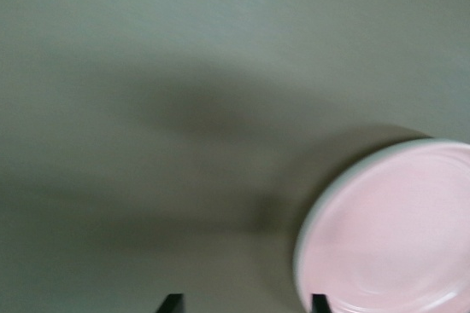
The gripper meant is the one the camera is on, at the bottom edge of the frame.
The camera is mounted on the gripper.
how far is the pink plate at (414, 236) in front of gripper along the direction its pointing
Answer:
about 12.8 centimetres
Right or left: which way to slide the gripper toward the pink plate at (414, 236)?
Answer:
right
